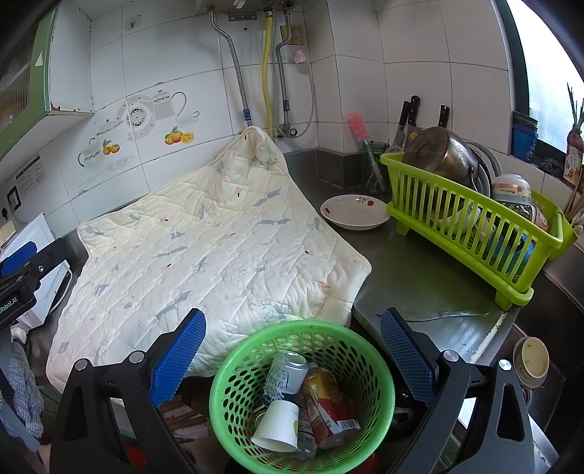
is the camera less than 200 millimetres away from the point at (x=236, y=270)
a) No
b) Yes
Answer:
a) No
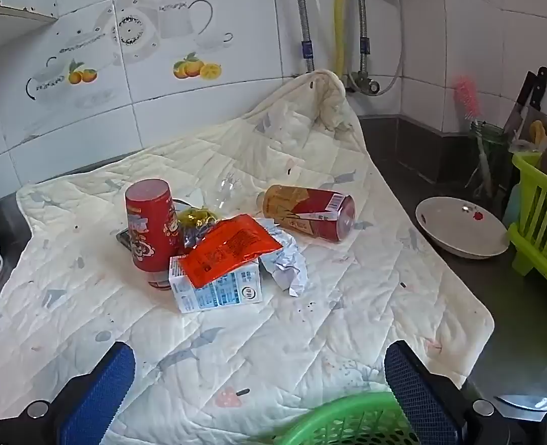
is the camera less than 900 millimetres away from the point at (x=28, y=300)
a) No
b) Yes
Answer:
b) Yes
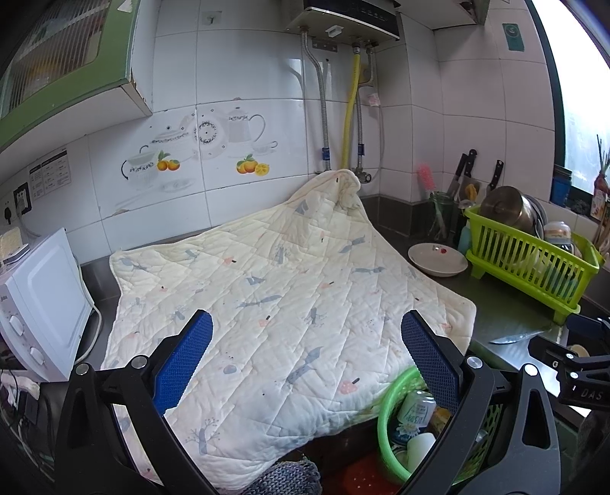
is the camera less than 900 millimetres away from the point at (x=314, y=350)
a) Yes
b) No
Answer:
a) Yes
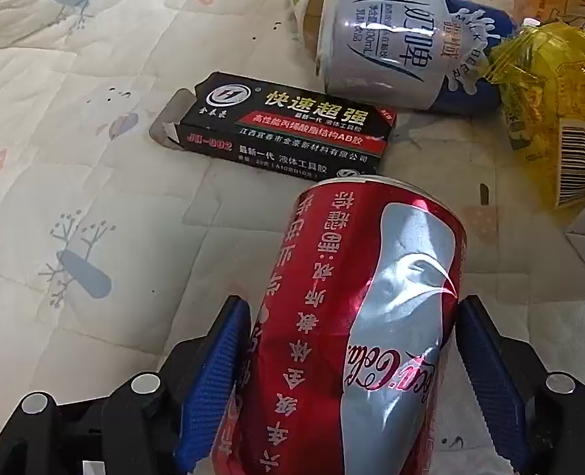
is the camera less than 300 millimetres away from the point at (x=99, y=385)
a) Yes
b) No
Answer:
a) Yes
